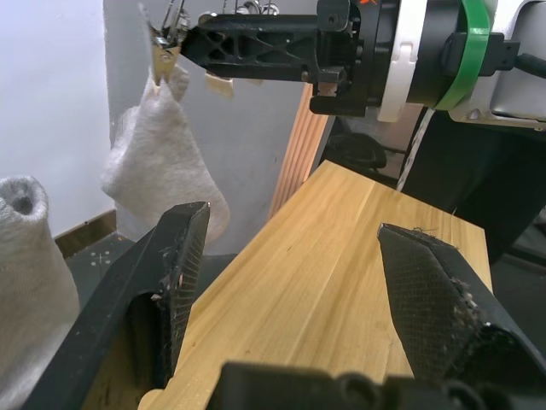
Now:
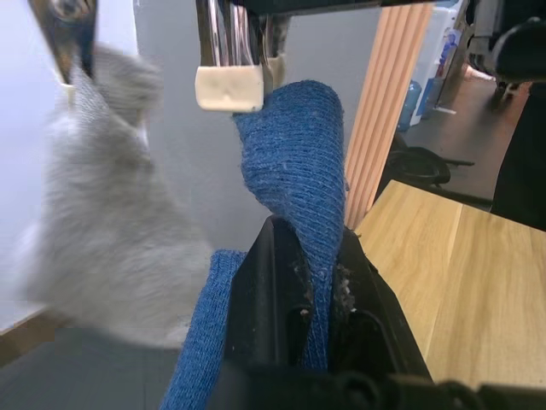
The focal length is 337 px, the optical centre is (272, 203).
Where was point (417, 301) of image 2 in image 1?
[330, 244]
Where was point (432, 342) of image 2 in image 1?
[336, 268]
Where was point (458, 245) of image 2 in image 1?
[365, 210]
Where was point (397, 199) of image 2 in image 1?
[327, 174]
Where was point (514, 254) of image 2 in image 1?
[402, 218]
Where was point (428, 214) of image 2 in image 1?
[348, 187]
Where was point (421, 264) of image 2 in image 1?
[336, 221]
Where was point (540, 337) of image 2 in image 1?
hidden
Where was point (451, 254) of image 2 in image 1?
[359, 215]
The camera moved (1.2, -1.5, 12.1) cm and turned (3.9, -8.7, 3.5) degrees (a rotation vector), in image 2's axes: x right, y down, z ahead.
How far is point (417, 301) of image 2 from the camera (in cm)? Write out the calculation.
Same point in image 1: (330, 244)
Lens distortion: small
With the camera's turn undone = (330, 244) rotated by (-3.9, 8.7, -3.5) degrees = (389, 264)
Parallax in y = 264 - 301 = -37 px
Pixels from centre = 264 - 203 = 61 px
Depth = (focal length * move down - pixels from centre * move ahead) / parallax = (337 * (-1.5) - 61 * 12.1) / (-37) = (-505.5 - 738.1) / (-37) = -1243.6 / (-37) = 33.6 cm
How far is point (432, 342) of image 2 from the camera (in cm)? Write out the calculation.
Same point in image 1: (336, 268)
Lens distortion: small
With the camera's turn undone = (336, 268) rotated by (-3.9, 8.7, -3.5) degrees = (397, 290)
Parallax in y = 290 - 342 = -52 px
Pixels from centre = 290 - 203 = 87 px
Depth = (focal length * move down - pixels from centre * move ahead) / parallax = (337 * (-1.5) - 87 * 12.1) / (-52) = (-505.5 - 1052.7) / (-52) = -1558.2 / (-52) = 30.0 cm
